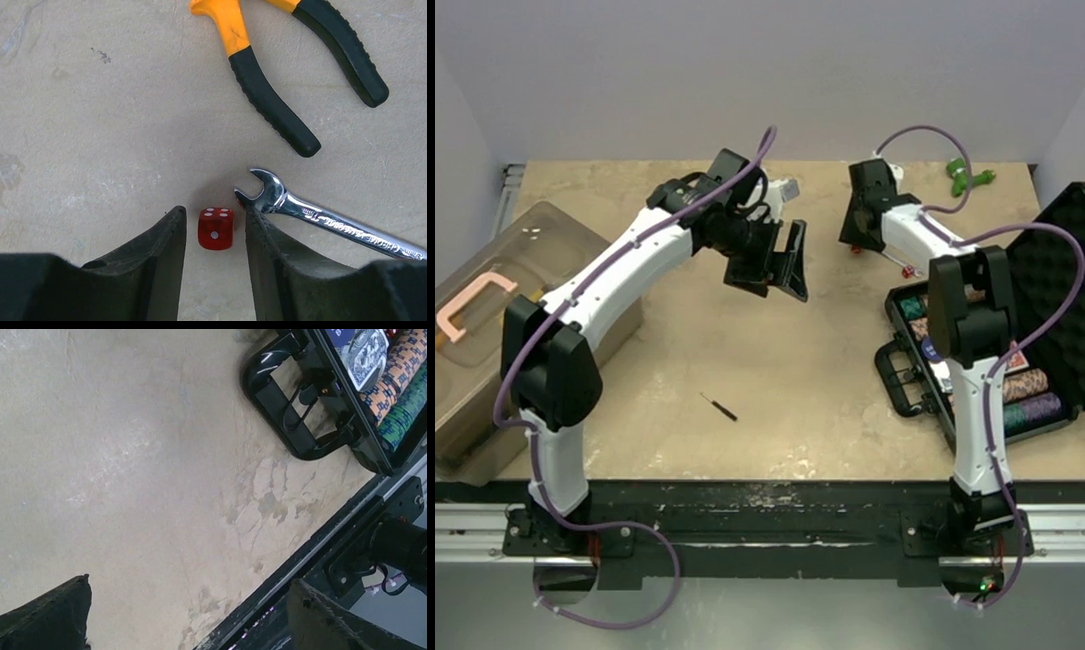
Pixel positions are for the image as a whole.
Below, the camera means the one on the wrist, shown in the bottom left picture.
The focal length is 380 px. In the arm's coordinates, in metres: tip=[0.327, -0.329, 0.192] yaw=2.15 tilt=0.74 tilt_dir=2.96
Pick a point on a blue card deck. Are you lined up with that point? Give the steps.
Blue card deck: pixel (355, 331)
Spot straight below the gripper: (72, 487)
Error right in the image ≈ 0.256 m
Error up in the image ≈ 0.124 m
Image right, in the arm's axes = (cos(yaw), sin(yaw)) = (cos(2.15), sin(2.15)) = (-0.547, 0.837)
Image up, in the arm's axes = (-sin(yaw), cos(yaw)) = (-0.837, -0.547)
Move = error right * image right + error up * image up = 0.256 * (-0.547, 0.837) + 0.124 * (-0.837, -0.547) = (-0.244, 0.146) m
Target = tip + move = (0.327, -0.329) + (-0.244, 0.146) = (0.083, -0.183) m
Distance to move = sqrt((-0.244)^2 + 0.146^2) = 0.284 m
Lined up (within 0.02 m)? 0.284 >= 0.02, so no
